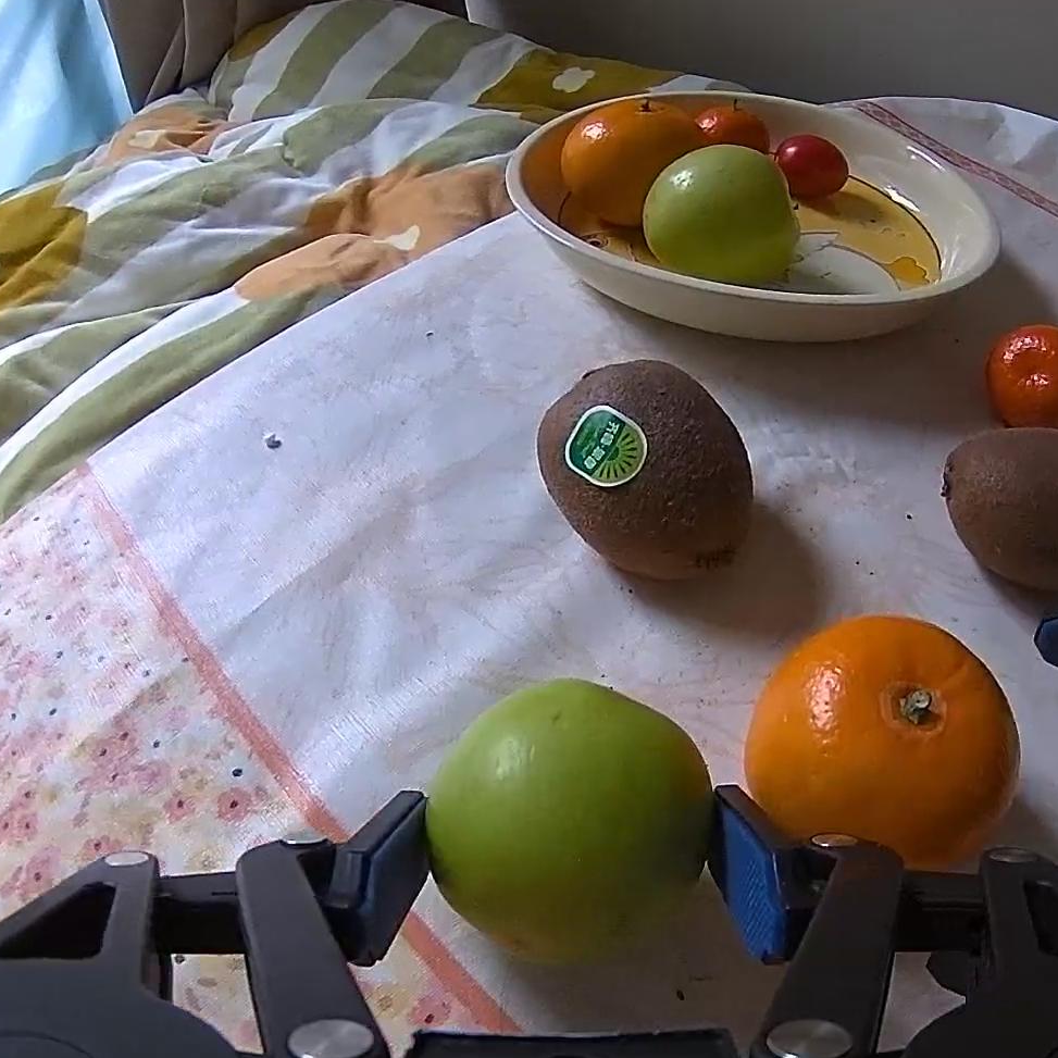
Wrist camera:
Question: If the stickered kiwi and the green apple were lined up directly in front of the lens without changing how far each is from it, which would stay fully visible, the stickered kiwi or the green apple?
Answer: the green apple

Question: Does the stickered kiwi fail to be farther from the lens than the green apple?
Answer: no

